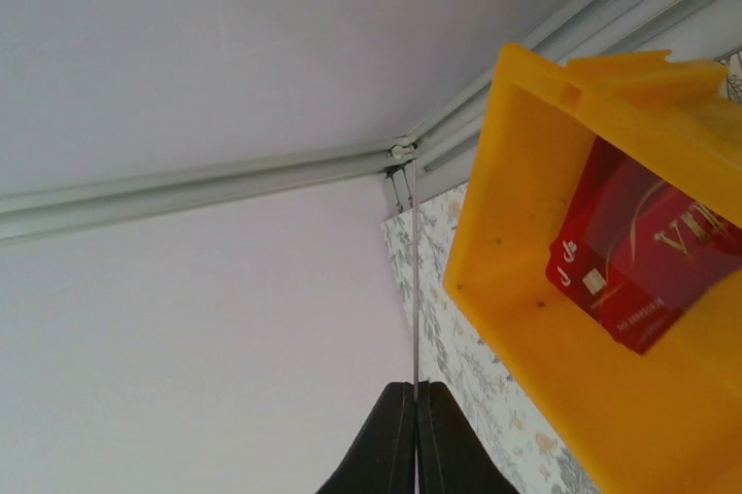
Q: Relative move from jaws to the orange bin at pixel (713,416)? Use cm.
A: right: 11.7, down: 6.5 and forward: 6.3
